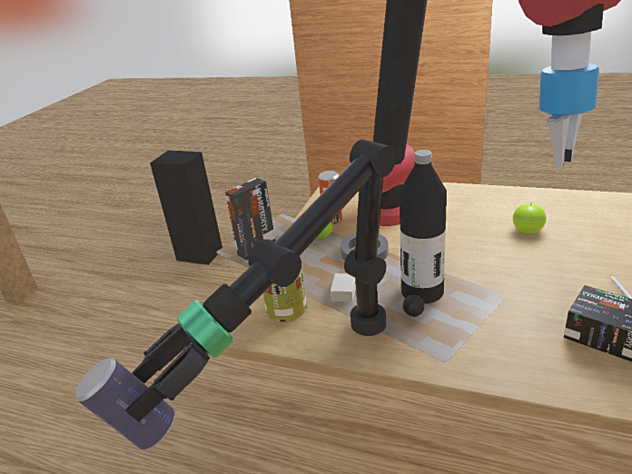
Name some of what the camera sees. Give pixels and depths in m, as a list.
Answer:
- can (116, 396): 0.675 m
- box (342, 288): 1.124 m
- bottle (422, 231): 1.011 m
- ball (413, 305): 1.042 m

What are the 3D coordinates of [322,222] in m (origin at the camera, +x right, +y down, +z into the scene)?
(0.010, -0.022, 0.802)

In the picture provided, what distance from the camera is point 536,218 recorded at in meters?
1.243

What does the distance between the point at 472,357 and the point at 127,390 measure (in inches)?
23.11

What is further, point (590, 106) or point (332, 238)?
point (332, 238)

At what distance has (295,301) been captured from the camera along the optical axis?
1.068 meters

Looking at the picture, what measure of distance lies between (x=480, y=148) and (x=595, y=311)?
138.0 cm

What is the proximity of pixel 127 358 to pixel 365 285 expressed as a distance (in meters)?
1.514

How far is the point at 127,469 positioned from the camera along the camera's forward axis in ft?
5.626

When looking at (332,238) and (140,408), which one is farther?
(332,238)

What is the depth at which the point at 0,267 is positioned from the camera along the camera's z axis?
2.457m

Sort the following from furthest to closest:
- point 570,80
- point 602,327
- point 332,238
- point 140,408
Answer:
point 332,238 > point 602,327 > point 570,80 > point 140,408

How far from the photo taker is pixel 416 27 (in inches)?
43.45

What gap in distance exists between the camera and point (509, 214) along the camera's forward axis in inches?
53.97

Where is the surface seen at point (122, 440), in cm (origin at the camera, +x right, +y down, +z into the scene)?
(-65.7, 69.1, 181.3)

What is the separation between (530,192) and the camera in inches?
57.43

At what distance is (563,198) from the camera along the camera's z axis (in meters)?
1.416

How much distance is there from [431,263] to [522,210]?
0.350 metres
